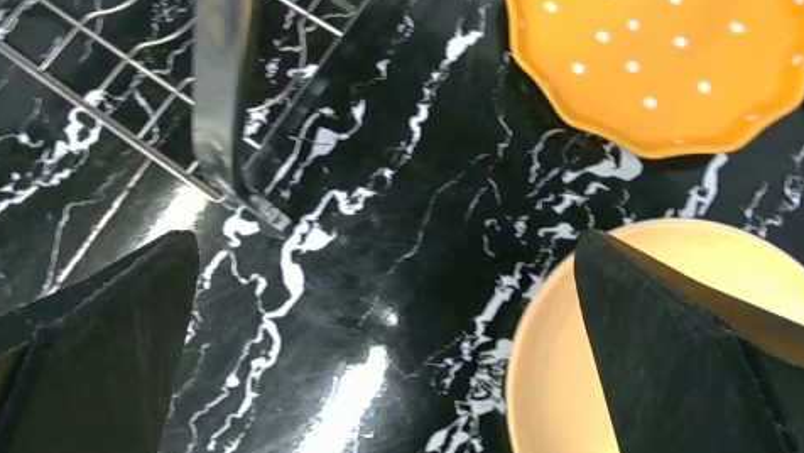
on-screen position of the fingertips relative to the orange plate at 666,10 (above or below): below
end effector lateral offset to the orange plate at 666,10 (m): right 0.179
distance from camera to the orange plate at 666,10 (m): 0.425
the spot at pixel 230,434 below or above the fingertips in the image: below
